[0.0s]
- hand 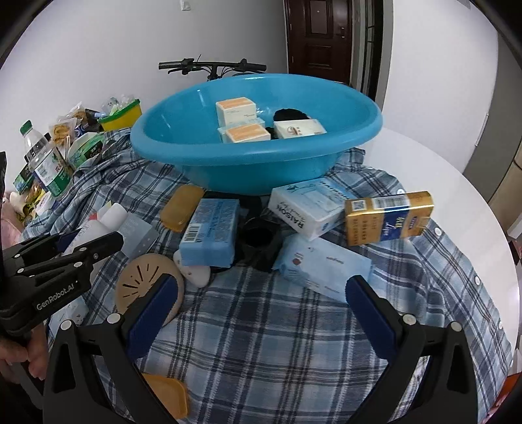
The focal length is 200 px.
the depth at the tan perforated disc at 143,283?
About 16.7 centimeters

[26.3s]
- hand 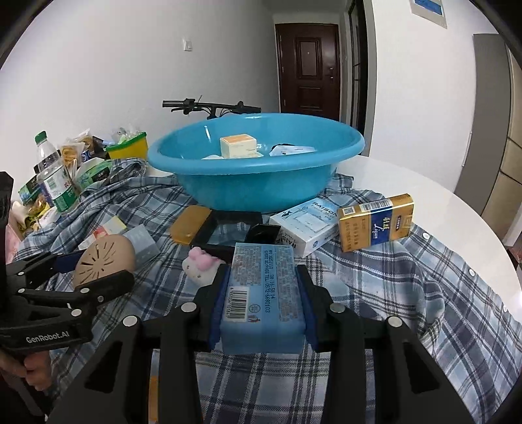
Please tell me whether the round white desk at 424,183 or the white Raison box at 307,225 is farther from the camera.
The round white desk

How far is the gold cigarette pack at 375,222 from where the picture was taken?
About 18.3 centimeters

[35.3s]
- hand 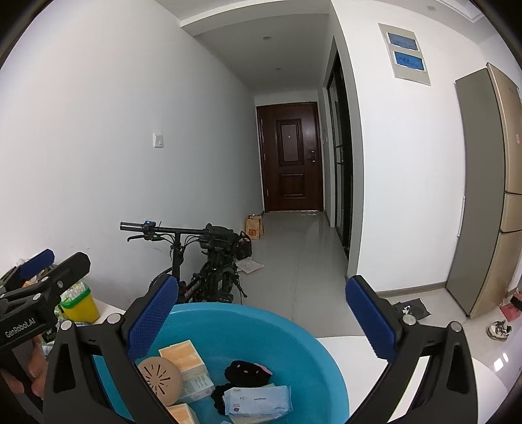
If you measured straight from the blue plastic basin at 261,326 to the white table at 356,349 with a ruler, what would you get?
About 18.7 centimeters

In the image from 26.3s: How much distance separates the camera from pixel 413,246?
About 20.8 centimeters

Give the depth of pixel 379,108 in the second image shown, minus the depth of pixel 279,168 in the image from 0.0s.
90.0 centimeters

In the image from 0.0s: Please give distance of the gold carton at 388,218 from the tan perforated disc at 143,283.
About 23.8 centimeters

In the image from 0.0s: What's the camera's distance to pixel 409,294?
About 14.6 centimeters

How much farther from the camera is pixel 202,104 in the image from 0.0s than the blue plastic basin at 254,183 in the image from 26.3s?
12.5 centimeters

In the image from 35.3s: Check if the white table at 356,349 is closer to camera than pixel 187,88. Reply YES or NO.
YES

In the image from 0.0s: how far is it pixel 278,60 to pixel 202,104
About 326.1 centimeters

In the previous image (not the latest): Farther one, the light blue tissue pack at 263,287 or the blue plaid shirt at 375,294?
The blue plaid shirt

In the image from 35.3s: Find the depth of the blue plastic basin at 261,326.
About 27.5 centimeters

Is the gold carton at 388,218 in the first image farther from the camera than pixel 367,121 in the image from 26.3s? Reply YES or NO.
NO

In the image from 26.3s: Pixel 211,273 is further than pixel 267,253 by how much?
About 5.1 centimeters

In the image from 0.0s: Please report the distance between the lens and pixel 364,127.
About 15.7 centimeters

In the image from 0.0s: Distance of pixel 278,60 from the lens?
About 254.9 centimeters

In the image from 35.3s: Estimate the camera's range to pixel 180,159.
About 137.0 centimeters

